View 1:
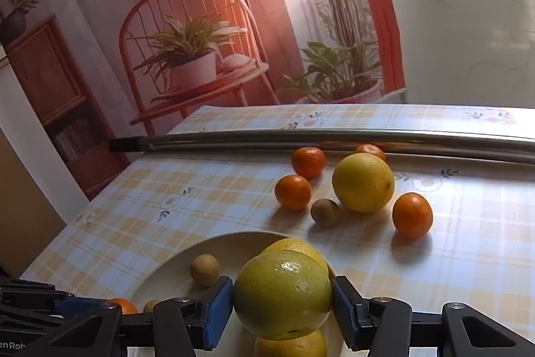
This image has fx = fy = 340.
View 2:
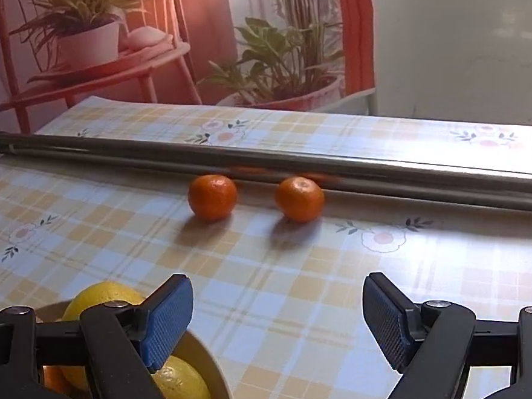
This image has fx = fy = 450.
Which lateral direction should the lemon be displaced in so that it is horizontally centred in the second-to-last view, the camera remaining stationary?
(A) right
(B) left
(B)

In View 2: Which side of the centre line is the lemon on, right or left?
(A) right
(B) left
(B)

